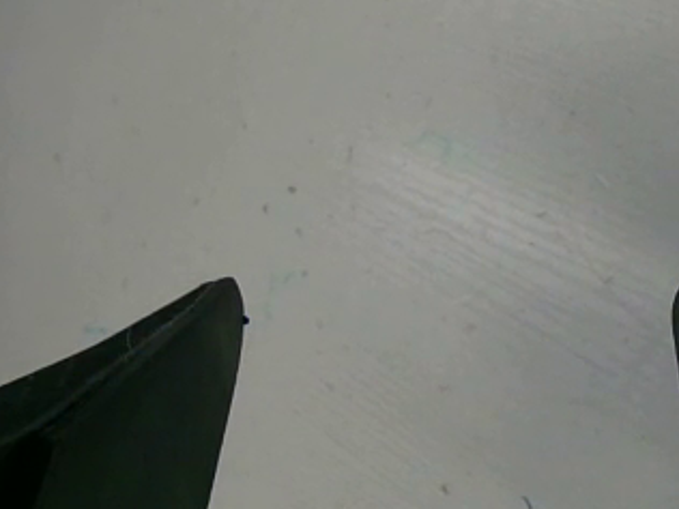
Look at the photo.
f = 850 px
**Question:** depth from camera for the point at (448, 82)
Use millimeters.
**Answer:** 279mm

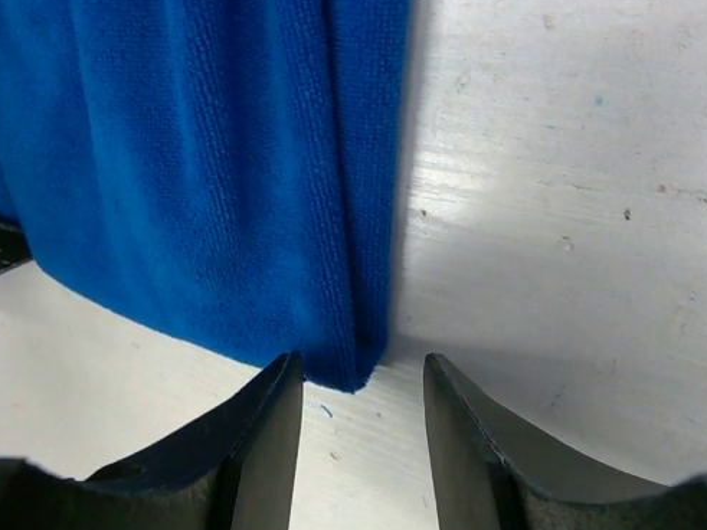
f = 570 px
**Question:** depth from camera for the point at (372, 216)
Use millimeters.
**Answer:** 141mm

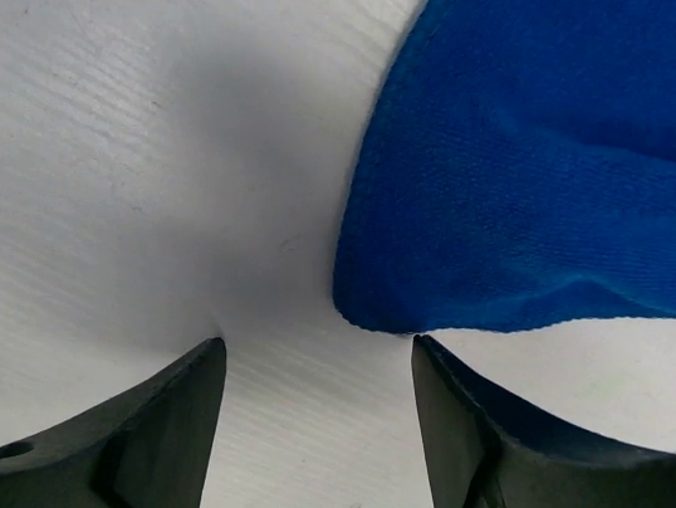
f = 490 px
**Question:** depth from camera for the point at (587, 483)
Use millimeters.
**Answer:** 46mm

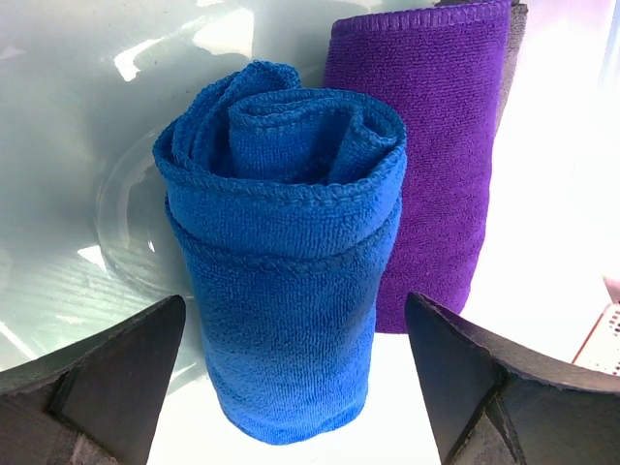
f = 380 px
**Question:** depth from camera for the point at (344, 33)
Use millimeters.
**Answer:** 151mm

